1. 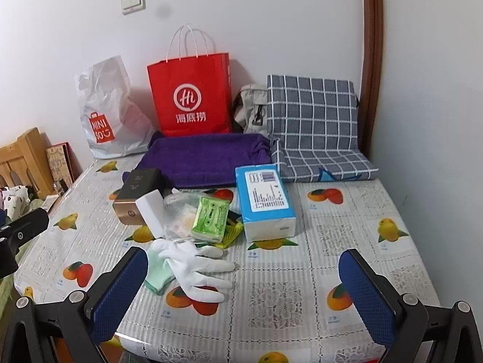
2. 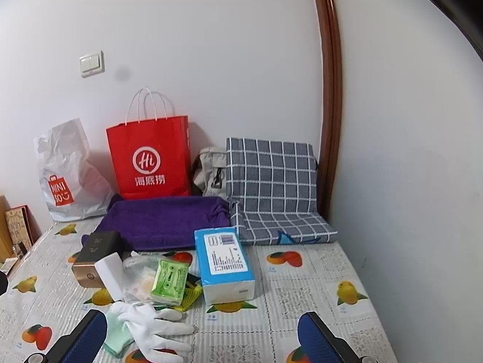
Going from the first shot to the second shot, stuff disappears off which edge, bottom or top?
Bottom.
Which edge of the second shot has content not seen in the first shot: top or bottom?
Top.
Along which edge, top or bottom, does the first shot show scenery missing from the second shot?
Bottom.
